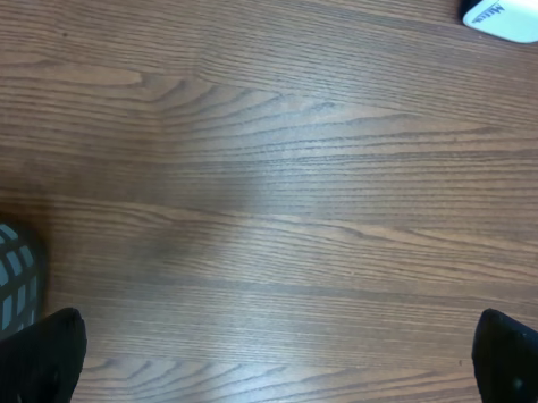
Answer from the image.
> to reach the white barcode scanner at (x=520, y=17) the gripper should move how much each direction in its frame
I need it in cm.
23.0 cm right, 7.5 cm up and 31.1 cm forward, gripper frame.
